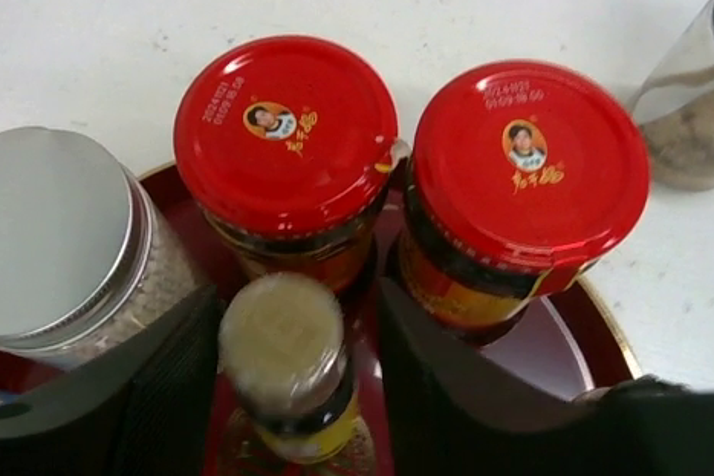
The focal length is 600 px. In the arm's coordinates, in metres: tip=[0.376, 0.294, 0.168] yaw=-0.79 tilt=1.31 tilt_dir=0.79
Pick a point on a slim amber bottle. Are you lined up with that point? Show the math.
Slim amber bottle: at (285, 357)
Spot straight below the gripper: (297, 294)
Gap right in the picture ≈ -0.002 m
Gap up in the picture ≈ -0.018 m
Picture right, in the arm's axes = (cos(yaw), sin(yaw)) = (cos(-0.79), sin(-0.79)) = (0.704, -0.710)
Picture up, in the arm's axes = (-sin(yaw), cos(yaw)) = (0.710, 0.704)
Move = gap right × picture right + gap up × picture up = -0.002 × (0.704, -0.710) + (-0.018) × (0.710, 0.704) = (-0.014, -0.011) m
Target = tip + move = (0.376, 0.294) + (-0.014, -0.011) = (0.362, 0.283) m
Distance to move = √((-0.014)² + (-0.011)²) = 0.018 m
Lined up (within 0.02 m)? 0.018 < 0.02, so yes
